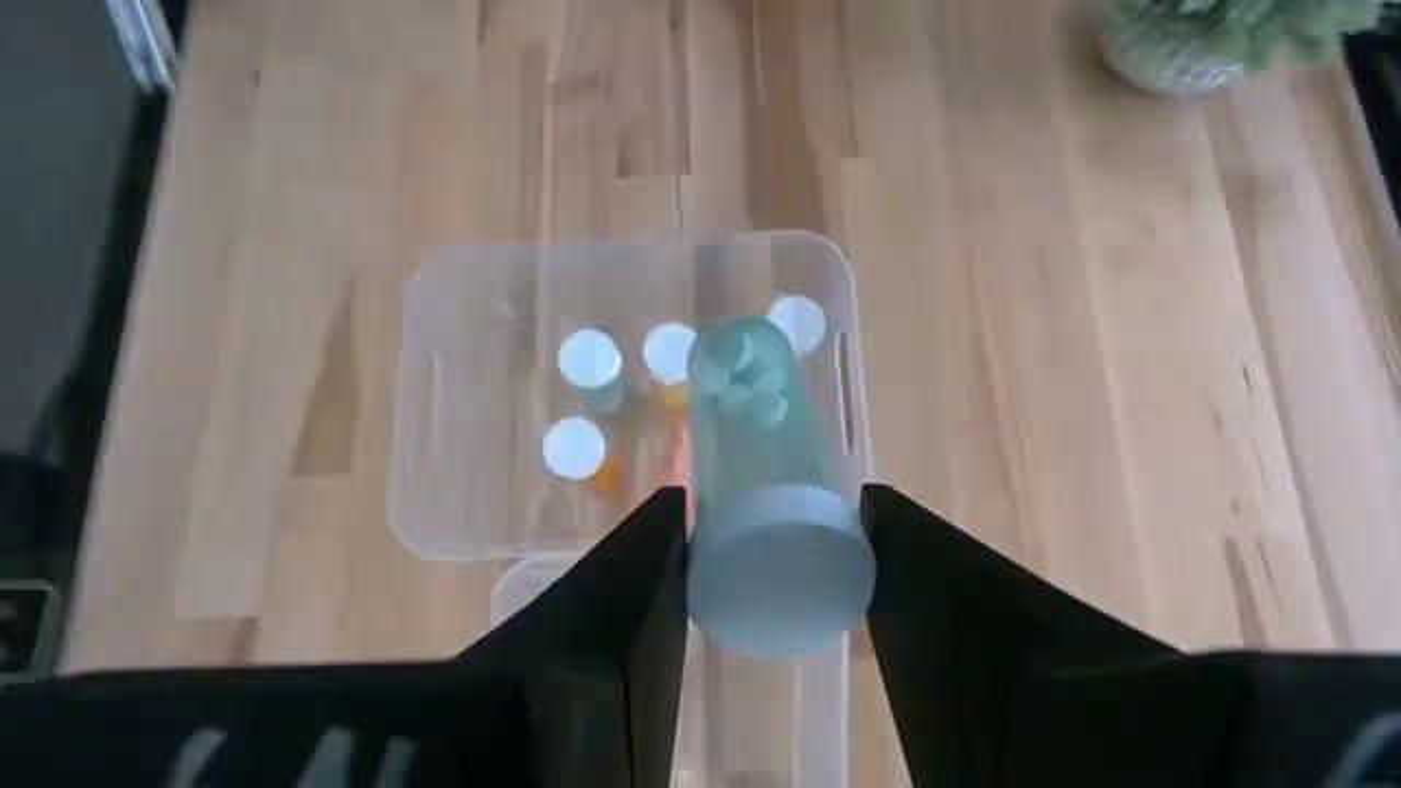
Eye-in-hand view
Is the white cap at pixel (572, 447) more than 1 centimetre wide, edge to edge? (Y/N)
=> Y.
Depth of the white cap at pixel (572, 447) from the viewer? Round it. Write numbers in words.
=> Thirty centimetres.
